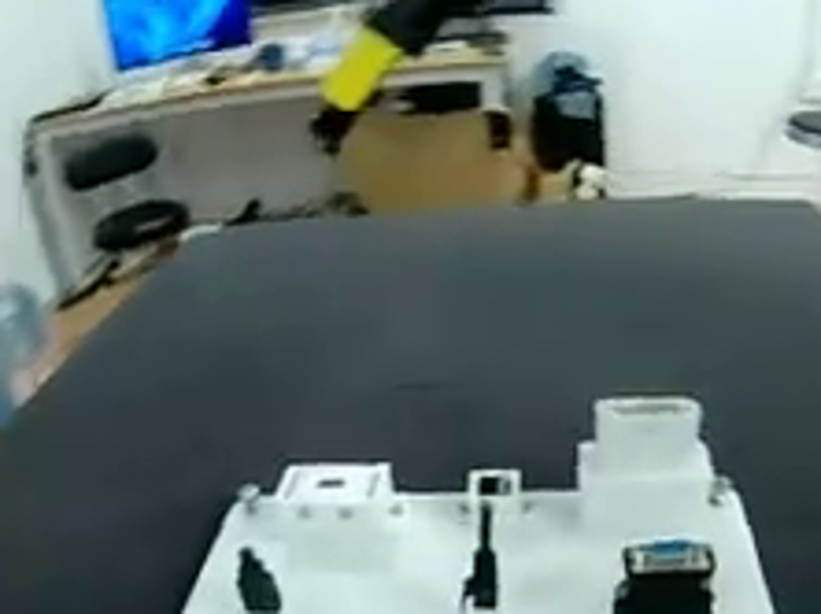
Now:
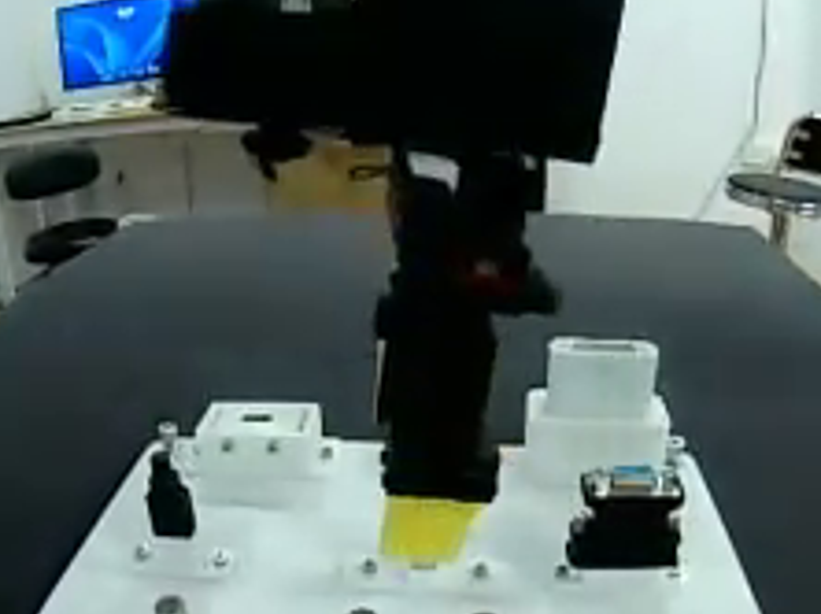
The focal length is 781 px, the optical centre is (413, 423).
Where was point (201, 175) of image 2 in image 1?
[261, 144]
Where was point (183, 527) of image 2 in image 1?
[271, 605]
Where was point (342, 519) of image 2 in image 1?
[412, 578]
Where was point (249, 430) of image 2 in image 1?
[324, 497]
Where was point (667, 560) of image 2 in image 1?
out of view
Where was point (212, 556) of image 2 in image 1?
out of view
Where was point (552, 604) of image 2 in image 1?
out of view
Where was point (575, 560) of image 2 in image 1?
out of view
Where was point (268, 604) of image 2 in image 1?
out of view
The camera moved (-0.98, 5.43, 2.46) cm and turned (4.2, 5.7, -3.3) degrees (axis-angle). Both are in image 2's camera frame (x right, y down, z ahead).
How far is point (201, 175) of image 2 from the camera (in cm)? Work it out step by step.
Same point in image 1: (261, 144)
Lens distortion: too large to triangulate
Depth ≈ 293.3 cm
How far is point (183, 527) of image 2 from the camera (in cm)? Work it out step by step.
Same point in image 1: (271, 605)
Lens distortion: too large to triangulate
Depth ≈ 26.9 cm
